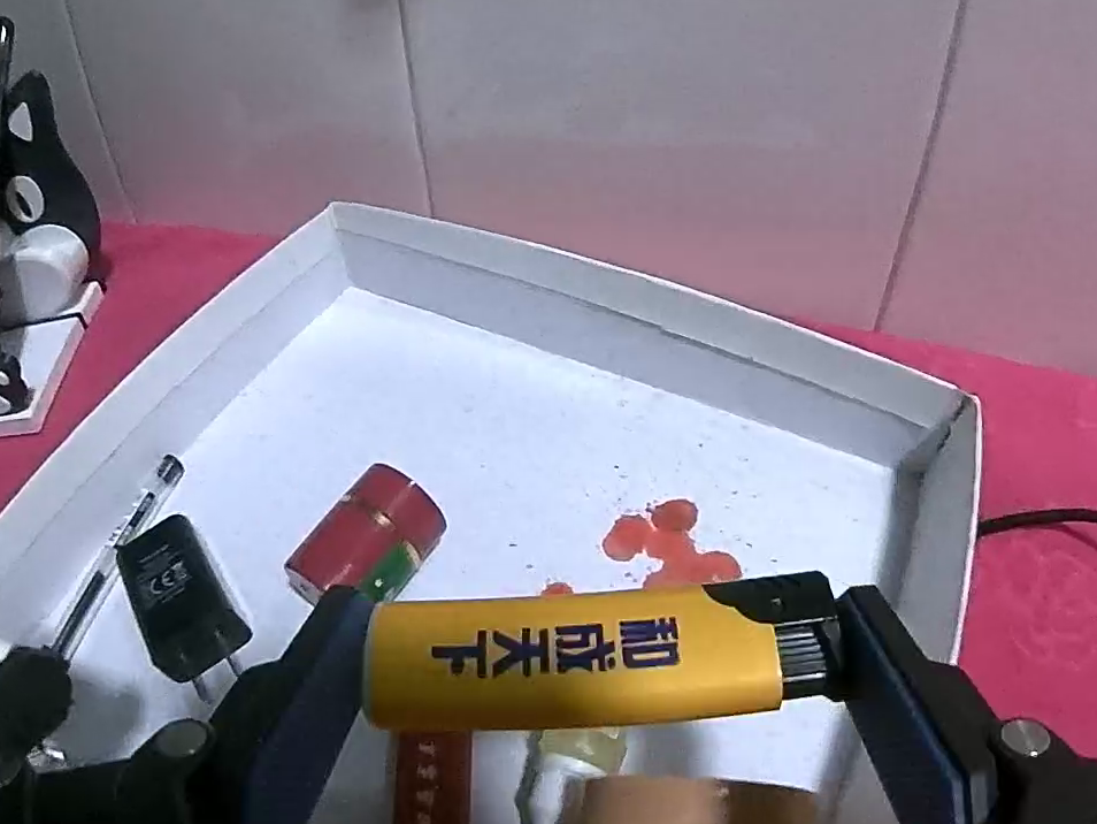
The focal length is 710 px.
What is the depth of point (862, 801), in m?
0.14
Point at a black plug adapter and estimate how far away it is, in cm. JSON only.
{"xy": [179, 586], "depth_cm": 16.8}
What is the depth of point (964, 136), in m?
0.21
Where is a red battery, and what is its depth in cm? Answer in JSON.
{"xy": [363, 533], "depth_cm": 17.7}
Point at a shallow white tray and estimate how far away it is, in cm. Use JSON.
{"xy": [643, 314], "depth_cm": 23.6}
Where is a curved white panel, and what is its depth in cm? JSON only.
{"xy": [725, 28], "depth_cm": 21.0}
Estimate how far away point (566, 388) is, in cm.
25.0
